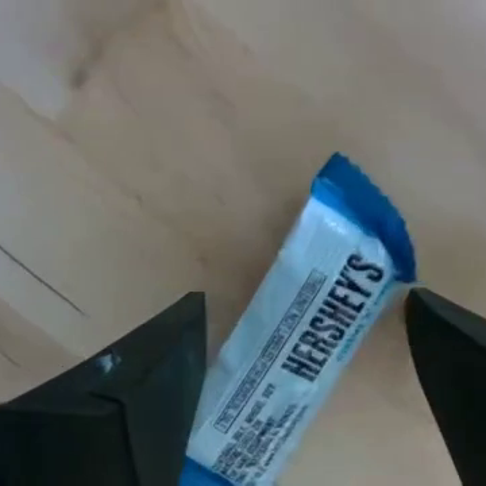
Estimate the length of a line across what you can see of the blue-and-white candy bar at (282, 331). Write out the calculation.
Physical size ≈ 2.6 cm
Edges: (245, 311), (344, 366)
Size in the image = √((344 - 245)² + (366 - 311)²) = 113 px
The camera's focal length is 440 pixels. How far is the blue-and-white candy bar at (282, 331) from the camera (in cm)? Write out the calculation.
Depth = focal length × physical size / size in the image = 440 × 2.6 / 113 = 10.1 cm
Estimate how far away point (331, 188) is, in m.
0.100
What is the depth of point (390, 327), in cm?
11.4
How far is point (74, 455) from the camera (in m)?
0.046
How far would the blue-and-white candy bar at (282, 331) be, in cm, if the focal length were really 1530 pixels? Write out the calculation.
Depth = focal length × physical size / size in the image = 1530 × 2.6 / 113 = 35.2 cm
